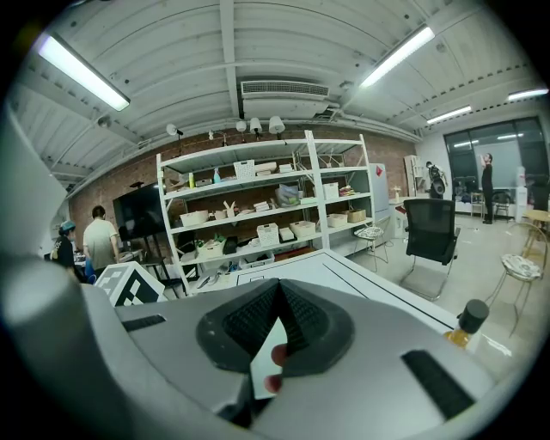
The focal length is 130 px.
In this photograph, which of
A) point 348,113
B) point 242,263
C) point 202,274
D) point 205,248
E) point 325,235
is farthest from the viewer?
point 348,113

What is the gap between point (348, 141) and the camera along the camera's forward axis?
1.711m

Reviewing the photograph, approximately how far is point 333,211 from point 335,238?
0.540m

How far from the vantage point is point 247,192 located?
214.6cm

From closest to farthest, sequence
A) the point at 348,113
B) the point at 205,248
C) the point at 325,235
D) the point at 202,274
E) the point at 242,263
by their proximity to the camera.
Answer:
1. the point at 205,248
2. the point at 242,263
3. the point at 325,235
4. the point at 202,274
5. the point at 348,113

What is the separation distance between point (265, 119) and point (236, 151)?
3.524 feet

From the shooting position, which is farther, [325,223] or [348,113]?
[348,113]

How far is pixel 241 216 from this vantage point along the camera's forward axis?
5.141 feet

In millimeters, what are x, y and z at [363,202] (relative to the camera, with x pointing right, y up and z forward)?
(1571, 269, 2138)

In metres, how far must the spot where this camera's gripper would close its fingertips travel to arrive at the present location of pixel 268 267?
0.639

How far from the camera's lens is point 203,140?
6.321ft

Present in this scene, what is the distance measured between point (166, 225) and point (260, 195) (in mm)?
1487

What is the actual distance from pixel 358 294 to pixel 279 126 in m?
1.884

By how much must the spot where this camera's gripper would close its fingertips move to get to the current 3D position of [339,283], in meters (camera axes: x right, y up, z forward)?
(0.250, -0.207, 0.342)

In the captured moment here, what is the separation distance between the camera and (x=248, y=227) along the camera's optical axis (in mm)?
2170

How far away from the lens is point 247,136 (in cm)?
207.6

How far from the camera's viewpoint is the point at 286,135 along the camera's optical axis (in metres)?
2.193

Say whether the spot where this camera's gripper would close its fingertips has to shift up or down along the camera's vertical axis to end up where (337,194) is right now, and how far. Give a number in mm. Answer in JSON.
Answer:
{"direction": "up", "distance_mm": 377}

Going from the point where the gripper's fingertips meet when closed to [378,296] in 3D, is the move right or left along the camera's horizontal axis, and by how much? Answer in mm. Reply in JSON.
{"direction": "right", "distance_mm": 335}

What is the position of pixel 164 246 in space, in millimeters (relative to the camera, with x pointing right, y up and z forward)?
(-2130, -551, 1952)

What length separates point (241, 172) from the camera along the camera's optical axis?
1.520 meters

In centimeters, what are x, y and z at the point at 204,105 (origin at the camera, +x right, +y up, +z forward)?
(-121.9, 186.9, 159.4)

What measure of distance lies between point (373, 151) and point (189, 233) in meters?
4.312

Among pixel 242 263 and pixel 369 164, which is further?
pixel 369 164

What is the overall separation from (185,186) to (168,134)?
50.91 inches

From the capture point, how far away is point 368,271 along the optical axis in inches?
18.20
